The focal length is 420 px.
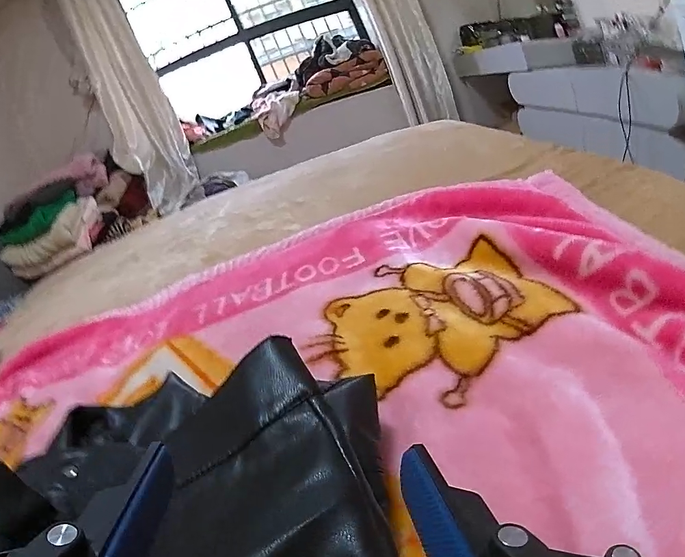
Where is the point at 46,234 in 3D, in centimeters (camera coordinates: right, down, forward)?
(-140.8, -27.1, 165.7)

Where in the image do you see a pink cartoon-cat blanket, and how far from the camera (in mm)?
(599,417), 191 mm

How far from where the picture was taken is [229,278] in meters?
0.593

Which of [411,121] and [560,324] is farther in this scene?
[411,121]

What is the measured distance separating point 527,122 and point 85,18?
2.682 m

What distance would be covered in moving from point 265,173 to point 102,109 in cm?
116.6

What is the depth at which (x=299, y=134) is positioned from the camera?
264.0 cm

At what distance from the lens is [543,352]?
253 mm

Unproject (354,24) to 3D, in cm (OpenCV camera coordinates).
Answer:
(16.2, -206.1, 294.1)

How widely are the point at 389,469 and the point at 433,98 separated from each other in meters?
2.605

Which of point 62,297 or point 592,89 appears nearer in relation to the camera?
point 62,297

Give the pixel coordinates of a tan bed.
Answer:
(359, 184)

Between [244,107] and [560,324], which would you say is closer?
[560,324]

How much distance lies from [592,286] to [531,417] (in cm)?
14.0

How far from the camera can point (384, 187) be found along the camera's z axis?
2.695ft

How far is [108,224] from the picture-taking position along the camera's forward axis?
1.896m

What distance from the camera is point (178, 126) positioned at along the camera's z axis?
2471 mm

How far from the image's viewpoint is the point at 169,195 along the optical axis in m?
2.419

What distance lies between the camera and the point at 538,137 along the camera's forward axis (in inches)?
71.34
